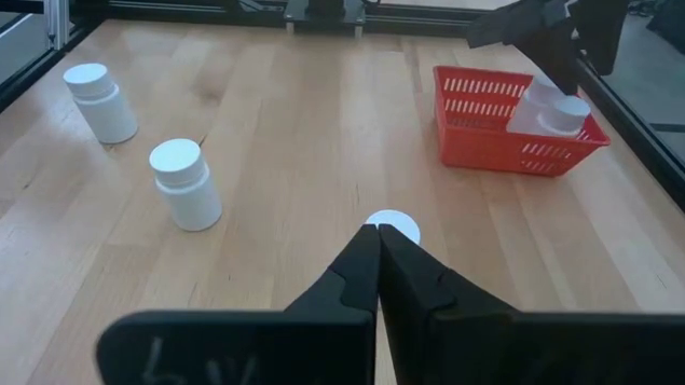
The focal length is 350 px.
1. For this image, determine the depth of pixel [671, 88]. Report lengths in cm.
229.1
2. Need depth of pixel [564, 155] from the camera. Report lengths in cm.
33.4
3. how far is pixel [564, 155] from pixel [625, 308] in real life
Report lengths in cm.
14.1
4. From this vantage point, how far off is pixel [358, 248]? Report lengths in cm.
8.6
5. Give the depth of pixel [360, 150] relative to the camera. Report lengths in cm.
38.0
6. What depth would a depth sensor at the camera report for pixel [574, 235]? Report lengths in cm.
31.7
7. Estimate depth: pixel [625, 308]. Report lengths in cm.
27.1
